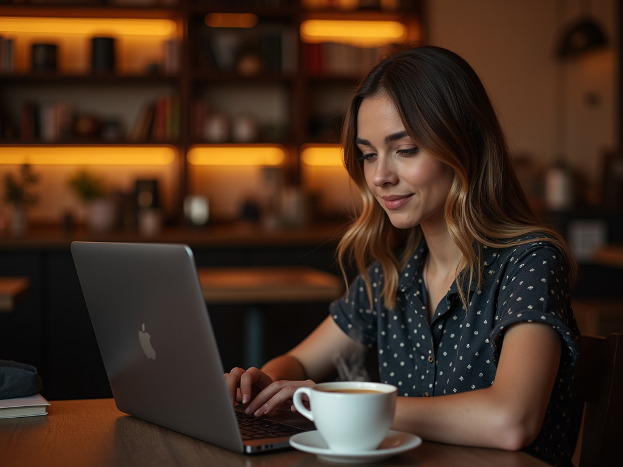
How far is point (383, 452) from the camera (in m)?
0.860
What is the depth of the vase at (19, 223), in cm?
404.7
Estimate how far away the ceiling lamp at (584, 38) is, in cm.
434.8
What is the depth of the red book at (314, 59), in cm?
447.7
